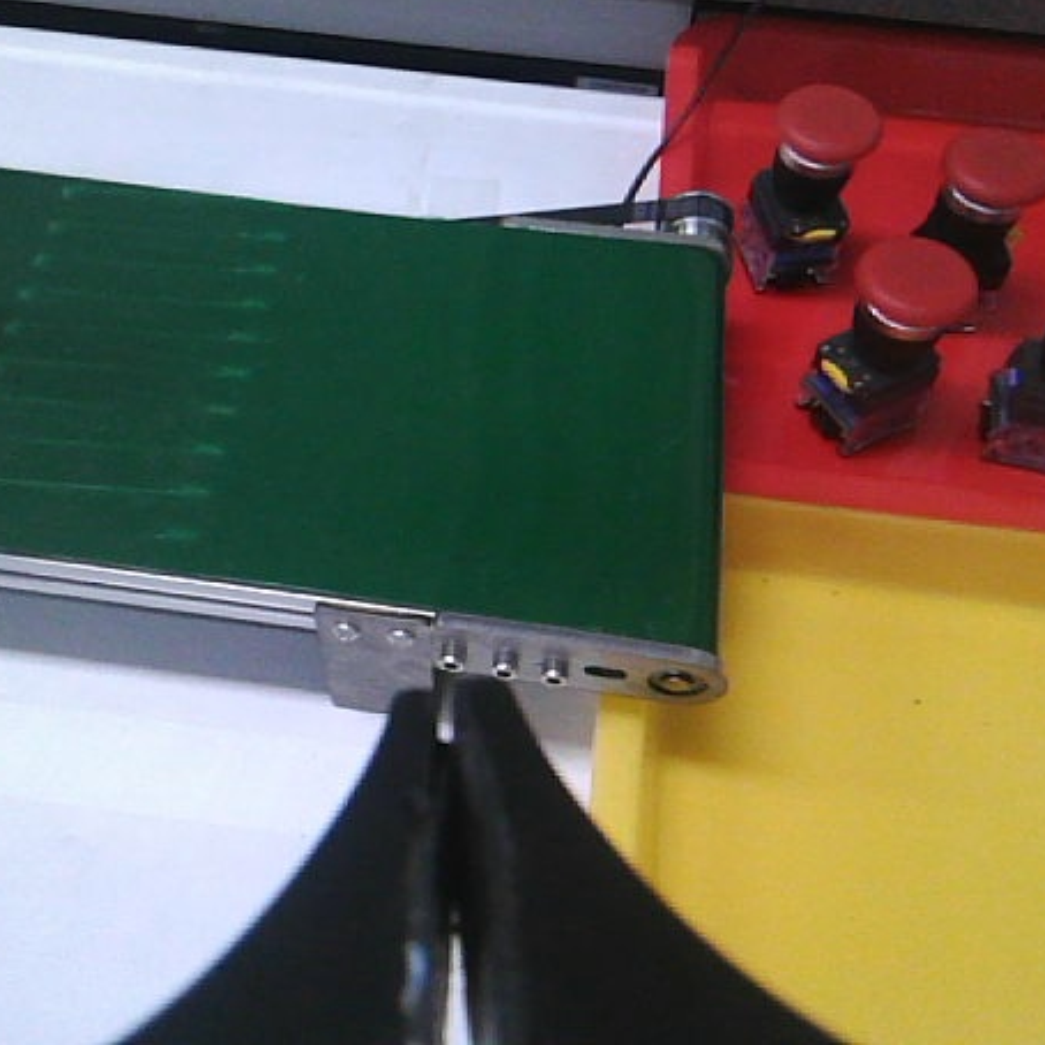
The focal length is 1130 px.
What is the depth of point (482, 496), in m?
0.328
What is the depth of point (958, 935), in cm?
32.6
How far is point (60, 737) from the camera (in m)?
0.362
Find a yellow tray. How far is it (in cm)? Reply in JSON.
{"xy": [921, 820], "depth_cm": 34.4}
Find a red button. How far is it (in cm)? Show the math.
Location: (829, 125)
Edges: (779, 125), (880, 125)
Span in pixels = 880 - 779 = 101 px
Real span ≈ 3.5 cm
Depth = focal length × real span / span in pixels = 1130 × 3.5 / 101 = 39.2 cm
